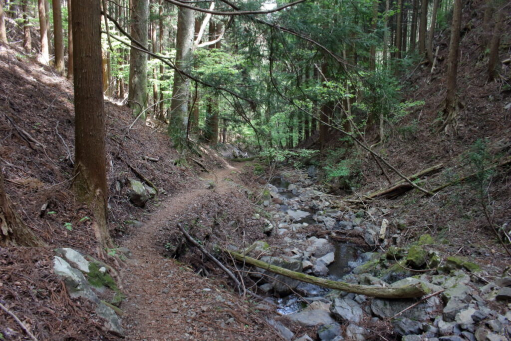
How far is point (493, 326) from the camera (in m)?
3.910
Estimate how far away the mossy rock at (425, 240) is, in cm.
703.9
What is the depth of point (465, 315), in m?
4.285
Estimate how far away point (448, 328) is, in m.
4.250
